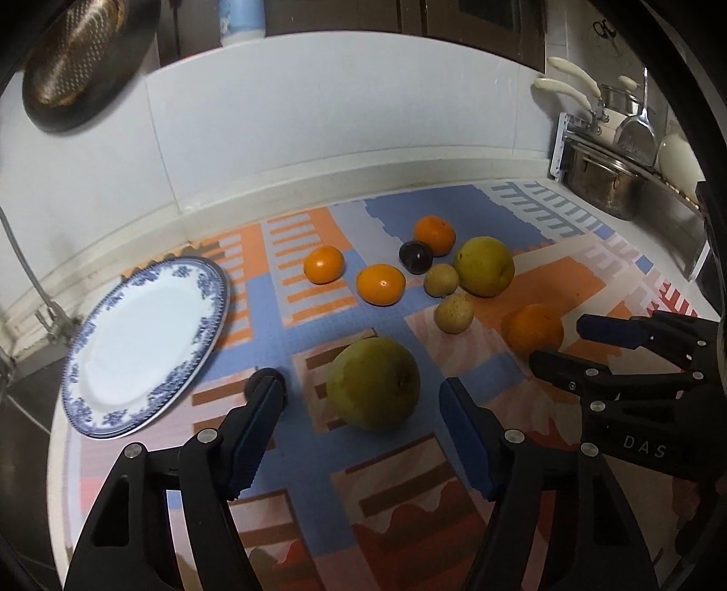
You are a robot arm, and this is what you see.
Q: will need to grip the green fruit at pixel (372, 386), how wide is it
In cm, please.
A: About 4.6 cm.
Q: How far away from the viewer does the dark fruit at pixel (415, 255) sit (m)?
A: Approximately 0.229 m.
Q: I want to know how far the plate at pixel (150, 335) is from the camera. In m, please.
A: Roughly 0.202 m.
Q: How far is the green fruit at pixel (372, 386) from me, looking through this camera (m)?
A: Approximately 0.121 m.
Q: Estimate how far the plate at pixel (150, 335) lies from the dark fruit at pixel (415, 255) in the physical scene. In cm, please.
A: Around 25.0 cm, point to point.
